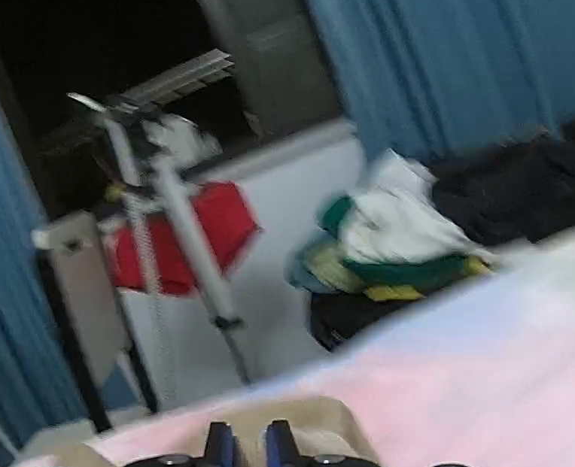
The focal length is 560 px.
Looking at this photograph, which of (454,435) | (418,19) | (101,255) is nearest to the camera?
(454,435)

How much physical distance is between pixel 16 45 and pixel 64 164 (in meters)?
0.536

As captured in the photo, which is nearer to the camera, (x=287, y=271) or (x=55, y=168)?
(x=287, y=271)

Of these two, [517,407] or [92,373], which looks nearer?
[517,407]

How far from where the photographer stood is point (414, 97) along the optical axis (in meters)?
1.691

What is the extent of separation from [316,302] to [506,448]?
1.130 m

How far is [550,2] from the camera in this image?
5.319 feet

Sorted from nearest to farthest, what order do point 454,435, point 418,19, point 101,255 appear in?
point 454,435 → point 101,255 → point 418,19

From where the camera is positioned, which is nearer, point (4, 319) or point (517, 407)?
point (517, 407)

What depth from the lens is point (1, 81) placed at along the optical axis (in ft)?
6.131

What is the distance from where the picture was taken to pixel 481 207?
1.250 metres

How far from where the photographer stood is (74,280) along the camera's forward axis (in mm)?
1132

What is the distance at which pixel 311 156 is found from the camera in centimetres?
178.5

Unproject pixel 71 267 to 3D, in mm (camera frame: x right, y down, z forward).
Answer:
(-467, 66, 1142)

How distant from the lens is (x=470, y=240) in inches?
48.54

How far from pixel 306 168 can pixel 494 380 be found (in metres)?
1.334

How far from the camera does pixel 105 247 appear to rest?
1.406 meters

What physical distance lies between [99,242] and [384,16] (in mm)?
1085

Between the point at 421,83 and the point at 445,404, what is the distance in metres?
1.367

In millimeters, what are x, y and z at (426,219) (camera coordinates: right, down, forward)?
(325, -38, 1281)

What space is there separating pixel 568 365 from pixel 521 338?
78 millimetres

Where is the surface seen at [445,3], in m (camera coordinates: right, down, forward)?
(0.510, -0.747, 1.635)

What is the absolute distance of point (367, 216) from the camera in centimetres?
137.5
